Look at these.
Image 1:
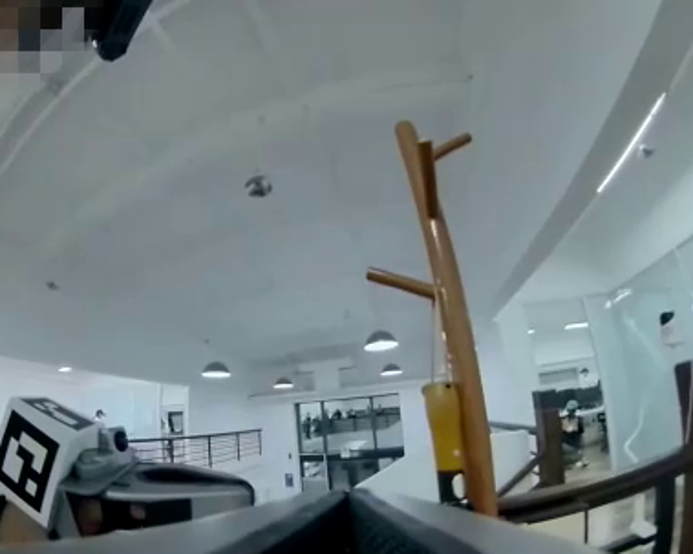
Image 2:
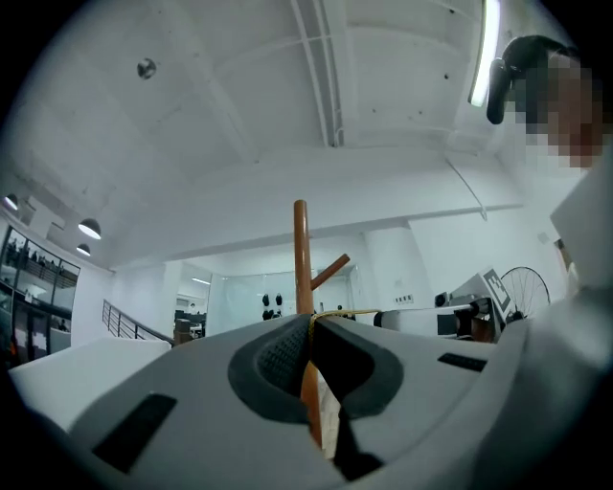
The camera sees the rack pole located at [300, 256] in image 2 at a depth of twenty-eight centimetres.
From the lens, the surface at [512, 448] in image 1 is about one hundred sixty-nine centimetres away.
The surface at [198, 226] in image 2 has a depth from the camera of one hundred seventy-five centimetres.
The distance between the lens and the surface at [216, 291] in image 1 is four hundred forty-two centimetres.
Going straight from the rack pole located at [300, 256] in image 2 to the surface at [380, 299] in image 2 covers two hundred sixty-one centimetres.
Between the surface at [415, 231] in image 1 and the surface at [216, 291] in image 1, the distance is three hundred twenty-seven centimetres.
